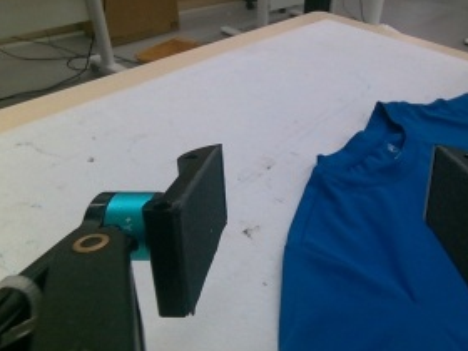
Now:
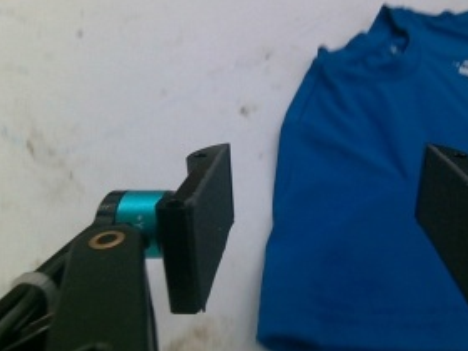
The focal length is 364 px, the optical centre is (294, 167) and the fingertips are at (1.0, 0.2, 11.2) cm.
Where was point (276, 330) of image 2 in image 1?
out of view
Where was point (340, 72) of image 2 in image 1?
[339, 180]
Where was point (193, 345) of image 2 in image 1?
out of view
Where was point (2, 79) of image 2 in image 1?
[17, 217]
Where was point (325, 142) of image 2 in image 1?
[328, 263]
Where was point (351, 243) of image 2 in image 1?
out of view
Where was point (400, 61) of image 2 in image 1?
[398, 160]
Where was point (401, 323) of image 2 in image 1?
out of view
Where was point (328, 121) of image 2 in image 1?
[331, 236]
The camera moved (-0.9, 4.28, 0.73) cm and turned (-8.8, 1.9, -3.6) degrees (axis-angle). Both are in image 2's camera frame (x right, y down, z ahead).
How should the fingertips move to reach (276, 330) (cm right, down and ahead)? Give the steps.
Match in image 1: out of view, so can't triangulate
Estimated depth: about 15.9 cm
Right of the camera = (x - centre x) * depth / focal length = (276 - 294) * 15.9 / 364 = -0.8 cm
Down from the camera = (y - centre y) * depth / focal length = (330 - 167) * 15.9 / 364 = 7.1 cm
From the fingertips = (right, down, depth) - fingertips = (-0.8, 7.1, 15.9) - (1.0, 0.2, 11.2) = (-1.8, 6.9, 4.7) cm
Between the fingers? no
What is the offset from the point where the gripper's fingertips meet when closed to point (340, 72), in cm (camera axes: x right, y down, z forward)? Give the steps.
Match in image 1: (339, 180)
Lens distortion: small
Corrected for the turn = (339, 180) rotated by (8.8, -1.9, 3.6) degrees = (328, 126)
Shift in y = 126 - 72 = 54 px
Pixels from centre = 126 - 167 = -41 px
Depth = (focal length * move down - pixels from centre * move ahead) / shift = (364 * 4.28 - (-41) * 0.73) / 54 = (1557.92 - (-29.93)) / 54 = 1587.85 / 54 = 29.4 cm
Right of the camera = (x - centre x) * depth / focal length = (340 - 294) * 29.4 / 364 = 3.7 cm
Down from the camera = (y - centre y) * depth / focal length = (72 - 167) * 29.4 / 364 = -7.7 cm
From the fingertips = (right, down, depth) - fingertips = (3.7, -7.7, 29.4) - (1.0, 0.2, 11.2) = (2.7, -7.9, 18.2) cm
Between the fingers? no
